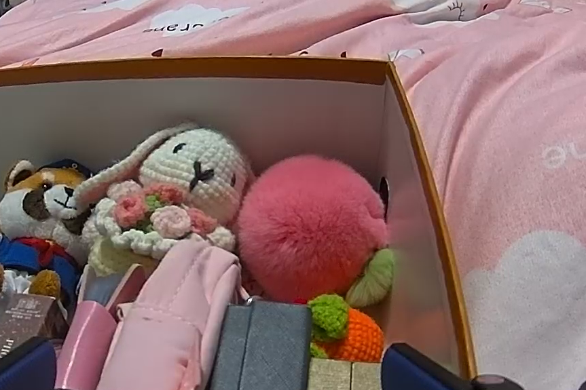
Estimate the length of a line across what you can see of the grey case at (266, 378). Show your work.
Real size ≈ 3.3 cm
Edge pixels: (211, 372), (307, 383)
Apparent size = sqrt((307 - 211)^2 + (383 - 372)^2) = 97 px
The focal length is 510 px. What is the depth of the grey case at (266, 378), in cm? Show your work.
Depth = focal length * real size / apparent size = 510 * 3.3 / 97 = 17.4 cm
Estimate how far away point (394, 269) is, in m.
0.247
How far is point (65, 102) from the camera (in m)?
0.302
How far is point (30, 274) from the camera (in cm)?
26.2
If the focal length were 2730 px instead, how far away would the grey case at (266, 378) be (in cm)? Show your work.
Depth = focal length * real size / apparent size = 2730 * 3.3 / 97 = 92.9 cm
